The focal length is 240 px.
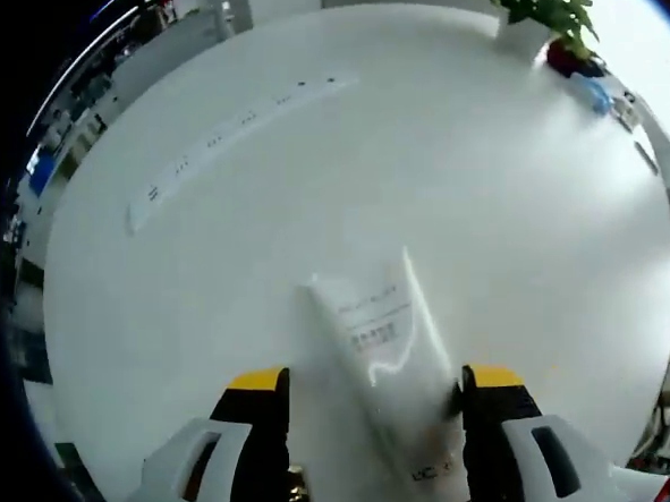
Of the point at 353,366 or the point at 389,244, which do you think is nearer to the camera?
the point at 353,366

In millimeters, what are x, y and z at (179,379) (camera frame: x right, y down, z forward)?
(-113, 85, 125)

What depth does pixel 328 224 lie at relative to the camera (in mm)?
154

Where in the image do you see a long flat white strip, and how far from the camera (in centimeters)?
[236, 135], 20.4 centimeters

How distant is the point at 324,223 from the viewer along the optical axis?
0.15 metres

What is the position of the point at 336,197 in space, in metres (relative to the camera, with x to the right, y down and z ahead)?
(0.000, -0.036, 0.162)

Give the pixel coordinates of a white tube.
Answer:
(380,356)

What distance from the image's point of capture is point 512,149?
17.0 centimetres

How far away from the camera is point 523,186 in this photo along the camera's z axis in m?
0.15

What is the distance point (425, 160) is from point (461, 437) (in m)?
0.19

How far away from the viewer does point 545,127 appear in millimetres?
186

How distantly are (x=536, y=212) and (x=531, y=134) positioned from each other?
122 millimetres

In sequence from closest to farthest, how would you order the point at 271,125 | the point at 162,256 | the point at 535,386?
the point at 535,386 < the point at 162,256 < the point at 271,125

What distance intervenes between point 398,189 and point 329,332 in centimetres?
10.4

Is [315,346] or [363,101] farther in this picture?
[363,101]

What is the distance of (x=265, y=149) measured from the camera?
0.622ft

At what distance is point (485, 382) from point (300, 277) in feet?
0.37

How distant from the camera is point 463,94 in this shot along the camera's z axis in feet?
0.68

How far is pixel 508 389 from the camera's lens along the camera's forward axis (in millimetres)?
63
